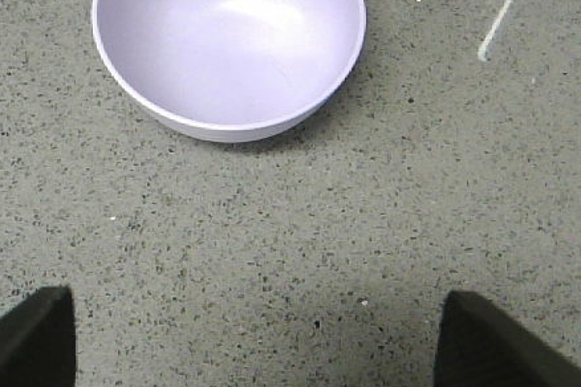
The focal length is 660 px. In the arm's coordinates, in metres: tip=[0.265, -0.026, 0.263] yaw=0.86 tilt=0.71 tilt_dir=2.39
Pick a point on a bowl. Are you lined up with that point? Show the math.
Bowl: at (228, 11)
Going straight down, the gripper lands at: (238, 378)
Gap right in the picture ≈ -0.010 m
Gap up in the picture ≈ 0.199 m
Picture right, in the arm's axes = (cos(yaw), sin(yaw)) = (cos(0.86), sin(0.86)) = (0.652, 0.758)
Picture up, in the arm's axes = (-sin(yaw), cos(yaw)) = (-0.758, 0.652)
Move = gap right × picture right + gap up × picture up = -0.010 × (0.652, 0.758) + 0.199 × (-0.758, 0.652) = (-0.157, 0.122) m
Goal = tip + move = (0.265, -0.026) + (-0.157, 0.122) = (0.108, 0.096) m
Distance to move = √((-0.157)² + 0.122²) = 0.199 m
Lined up (within 0.02 m)? 0.199 ≥ 0.02, so no
